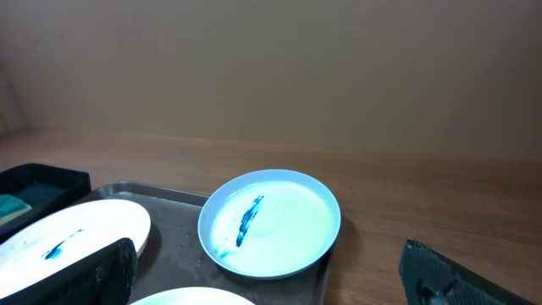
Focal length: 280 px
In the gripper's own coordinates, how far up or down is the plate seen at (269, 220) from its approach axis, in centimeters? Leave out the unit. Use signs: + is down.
17.0

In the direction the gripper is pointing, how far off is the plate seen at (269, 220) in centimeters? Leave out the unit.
23.0

